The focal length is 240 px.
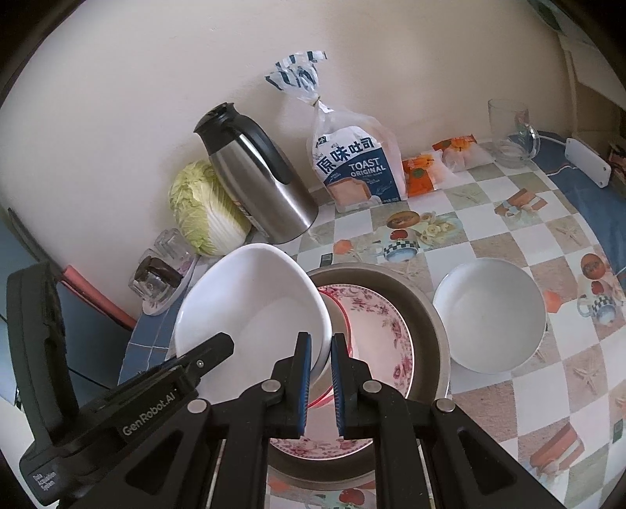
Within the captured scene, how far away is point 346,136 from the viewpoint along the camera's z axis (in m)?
0.303

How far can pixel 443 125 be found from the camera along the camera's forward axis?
375 mm

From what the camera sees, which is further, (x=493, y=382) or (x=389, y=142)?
(x=389, y=142)

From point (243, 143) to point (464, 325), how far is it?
1.279 feet

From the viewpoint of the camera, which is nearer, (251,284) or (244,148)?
(251,284)

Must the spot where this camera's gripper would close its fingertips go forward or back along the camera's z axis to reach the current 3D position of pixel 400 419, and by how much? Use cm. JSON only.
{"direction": "back", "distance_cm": 7.0}

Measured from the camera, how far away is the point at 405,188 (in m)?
0.362

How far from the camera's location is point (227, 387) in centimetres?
15.0

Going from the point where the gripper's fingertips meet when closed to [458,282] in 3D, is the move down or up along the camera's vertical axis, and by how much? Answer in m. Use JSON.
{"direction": "up", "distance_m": 0.030}

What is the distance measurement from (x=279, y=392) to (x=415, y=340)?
15.0 centimetres

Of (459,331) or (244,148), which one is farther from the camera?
(244,148)

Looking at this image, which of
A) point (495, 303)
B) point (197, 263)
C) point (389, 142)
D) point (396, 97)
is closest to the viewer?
point (495, 303)

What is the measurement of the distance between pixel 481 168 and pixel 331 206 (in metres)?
0.307

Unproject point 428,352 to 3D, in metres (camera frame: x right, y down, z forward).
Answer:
(0.091, 0.062, 0.175)

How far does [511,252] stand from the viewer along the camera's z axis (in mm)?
232

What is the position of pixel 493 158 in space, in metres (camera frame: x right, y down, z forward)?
(0.315, -0.210, 0.306)

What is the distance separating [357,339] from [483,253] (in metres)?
0.196

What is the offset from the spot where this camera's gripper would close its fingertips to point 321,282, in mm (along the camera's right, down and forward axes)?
(3, -29, 151)

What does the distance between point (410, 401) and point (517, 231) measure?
0.314 meters

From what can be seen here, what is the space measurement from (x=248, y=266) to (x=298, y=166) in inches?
16.04

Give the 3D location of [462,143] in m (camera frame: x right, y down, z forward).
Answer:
(0.264, -0.241, 0.331)

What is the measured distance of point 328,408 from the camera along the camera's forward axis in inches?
8.15

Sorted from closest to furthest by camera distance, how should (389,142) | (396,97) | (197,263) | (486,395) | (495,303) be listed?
1. (486,395)
2. (495,303)
3. (389,142)
4. (396,97)
5. (197,263)

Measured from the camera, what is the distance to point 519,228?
24.1 centimetres

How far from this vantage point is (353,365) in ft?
0.306

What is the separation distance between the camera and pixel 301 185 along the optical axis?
1.395 feet

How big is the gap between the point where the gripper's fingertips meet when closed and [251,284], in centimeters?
7.3
